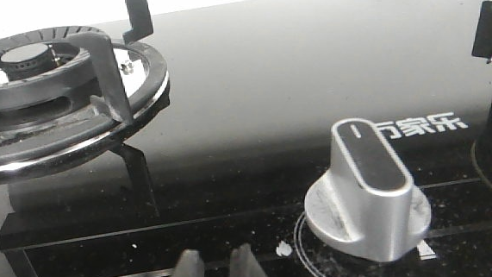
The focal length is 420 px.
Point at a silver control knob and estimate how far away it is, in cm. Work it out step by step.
Position in the image: (366, 210)
Endpoints: (350, 254), (392, 147)
Size in pixels = sqrt((392 - 350)^2 + (254 - 147)^2) = 115 px
True size ≈ 3.8 cm
Distance = focal length * true size / size in pixels = 420 * 3.8 / 115 = 13.9 cm
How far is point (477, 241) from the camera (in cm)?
15.1
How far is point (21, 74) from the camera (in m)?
0.276
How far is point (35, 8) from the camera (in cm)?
53.1
